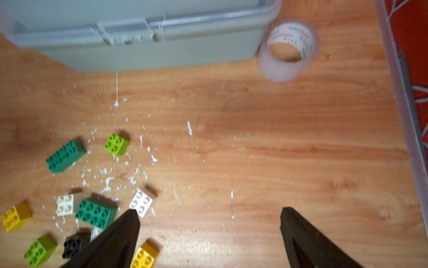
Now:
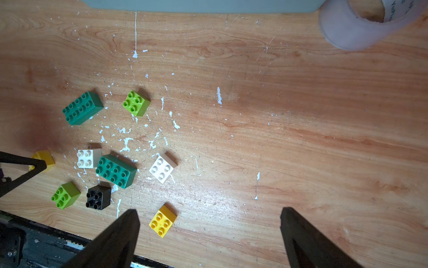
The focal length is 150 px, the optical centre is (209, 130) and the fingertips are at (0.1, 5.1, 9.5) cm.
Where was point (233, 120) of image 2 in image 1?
[203, 147]
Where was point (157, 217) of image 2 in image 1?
[138, 256]
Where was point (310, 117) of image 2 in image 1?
[265, 135]
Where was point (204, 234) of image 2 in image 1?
[188, 266]
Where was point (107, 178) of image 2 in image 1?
[86, 221]
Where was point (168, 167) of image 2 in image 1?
[147, 199]
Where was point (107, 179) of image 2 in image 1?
[87, 223]
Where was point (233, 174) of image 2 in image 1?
[209, 196]
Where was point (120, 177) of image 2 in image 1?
[100, 218]
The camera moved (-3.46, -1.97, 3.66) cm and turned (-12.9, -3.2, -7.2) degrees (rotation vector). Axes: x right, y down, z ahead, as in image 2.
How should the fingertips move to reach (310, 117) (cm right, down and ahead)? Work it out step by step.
Match in image 1: (265, 135)
Lens distortion: small
Corrected for the turn = (265, 135) rotated by (12.9, 3.2, 7.2) degrees = (277, 109)
Shift in x = 277 - 310 = -33 px
Pixels from centre = 277 - 209 = 68 px
Depth = (focal length * move right - pixels from centre * move ahead) / shift = (150 * (-3.46) - 68 * 3.66) / (-33) = (-519 - 248.88) / (-33) = -767.88 / (-33) = 23.3 cm
Right of the camera = (x - centre x) * depth / focal length = (310 - 209) * 23.3 / 150 = 15.7 cm
Down from the camera = (y - centre y) * depth / focal length = (117 - 130) * 23.3 / 150 = -2.0 cm
From the fingertips = (right, down, depth) - fingertips = (15.7, -2.0, 23.3) - (0.1, 5.1, 9.5) = (15.6, -7.1, 13.8) cm
Is that point where the fingertips would close? no
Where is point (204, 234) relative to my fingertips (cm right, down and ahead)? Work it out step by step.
Match in image 1: (188, 266)
Lens distortion: small
Corrected for the turn = (188, 266) rotated by (12.9, 3.2, 7.2) degrees = (187, 211)
Shift in y = 211 - 234 = -23 px
Pixels from centre = 211 - 130 = 81 px
Depth = (focal length * move down - pixels from centre * move ahead) / shift = (150 * (-1.97) - 81 * 3.66) / (-23) = (-295.5 - 296.46) / (-23) = -591.96 / (-23) = 25.7 cm
Right of the camera ≈ -0.9 cm
Down from the camera ≈ 16.6 cm
From the fingertips = (right, down, depth) - fingertips = (-0.9, 16.6, 25.7) - (0.1, 5.1, 9.5) = (-1.0, 11.5, 16.2) cm
Is that point where the fingertips would close? no
